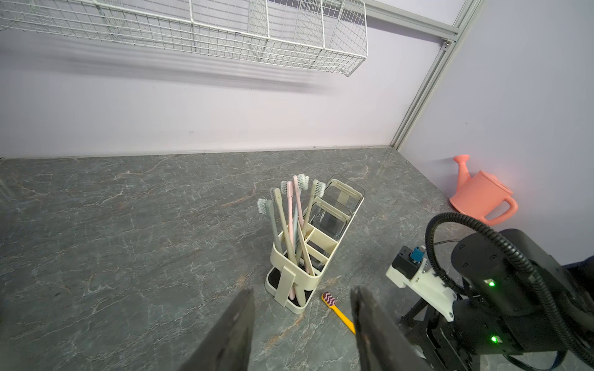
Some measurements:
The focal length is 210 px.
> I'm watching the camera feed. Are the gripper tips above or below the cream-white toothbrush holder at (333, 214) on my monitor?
Below.
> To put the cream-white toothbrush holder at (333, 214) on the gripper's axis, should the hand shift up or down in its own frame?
Down.
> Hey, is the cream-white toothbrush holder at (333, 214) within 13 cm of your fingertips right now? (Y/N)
N.
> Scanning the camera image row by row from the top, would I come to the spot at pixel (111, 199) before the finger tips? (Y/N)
Y.
